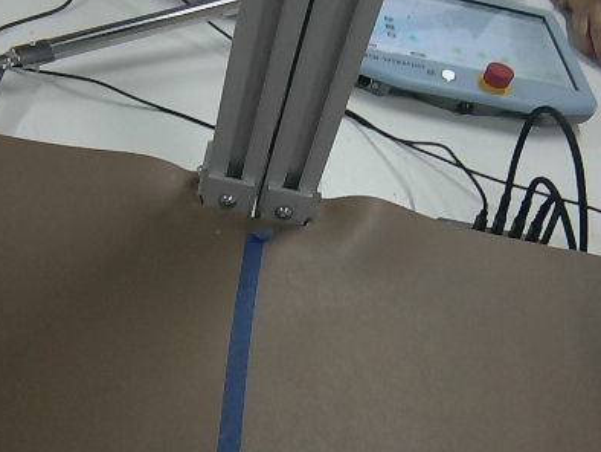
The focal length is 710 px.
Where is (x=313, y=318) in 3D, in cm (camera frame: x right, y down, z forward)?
(0.7, 4.9, 37.4)

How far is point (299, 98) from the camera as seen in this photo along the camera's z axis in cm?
35.8

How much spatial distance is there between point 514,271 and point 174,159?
0.300m

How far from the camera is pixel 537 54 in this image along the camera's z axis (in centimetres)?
82.5

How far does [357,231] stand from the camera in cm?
42.5

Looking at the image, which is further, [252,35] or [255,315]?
[255,315]

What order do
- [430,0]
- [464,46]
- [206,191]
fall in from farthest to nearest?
[430,0] → [464,46] → [206,191]

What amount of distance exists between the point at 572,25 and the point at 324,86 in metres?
0.732

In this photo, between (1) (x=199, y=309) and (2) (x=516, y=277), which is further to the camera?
(2) (x=516, y=277)

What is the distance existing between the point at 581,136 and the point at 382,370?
523 mm

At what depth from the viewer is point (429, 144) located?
699mm

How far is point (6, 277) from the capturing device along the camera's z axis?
13.63 inches

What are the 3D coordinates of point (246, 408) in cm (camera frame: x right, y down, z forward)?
(-2.5, 8.5, 32.6)

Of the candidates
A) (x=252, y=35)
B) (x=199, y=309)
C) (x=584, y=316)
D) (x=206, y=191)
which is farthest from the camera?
(x=584, y=316)

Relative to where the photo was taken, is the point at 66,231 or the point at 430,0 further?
the point at 430,0

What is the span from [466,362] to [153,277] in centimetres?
17.3

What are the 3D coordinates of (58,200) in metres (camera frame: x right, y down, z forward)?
(-0.133, -0.014, 0.389)

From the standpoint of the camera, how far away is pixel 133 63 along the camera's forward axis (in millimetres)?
680

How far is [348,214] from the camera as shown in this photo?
43.0 centimetres

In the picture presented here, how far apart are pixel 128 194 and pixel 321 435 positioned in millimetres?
175

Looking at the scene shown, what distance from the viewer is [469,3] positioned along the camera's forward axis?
2.886 ft

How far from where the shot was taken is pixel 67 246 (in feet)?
1.211

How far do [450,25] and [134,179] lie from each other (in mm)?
536
